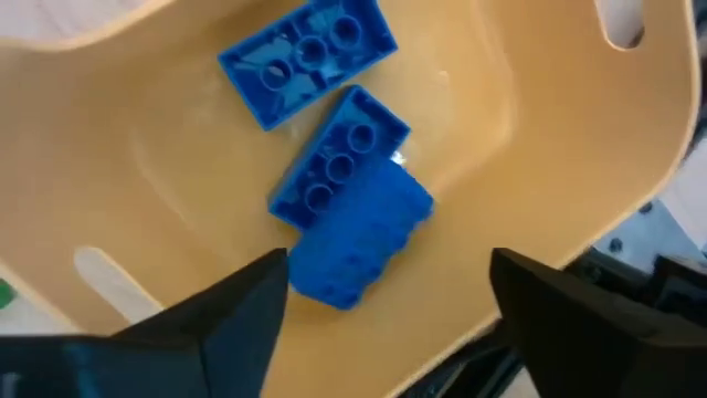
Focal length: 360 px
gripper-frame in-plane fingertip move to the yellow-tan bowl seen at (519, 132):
7.6 cm to the right / 2.3 cm up
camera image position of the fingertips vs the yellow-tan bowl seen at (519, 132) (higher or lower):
lower
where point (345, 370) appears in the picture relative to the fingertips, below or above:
below
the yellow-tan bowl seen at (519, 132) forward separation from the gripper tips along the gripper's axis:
9.4 cm
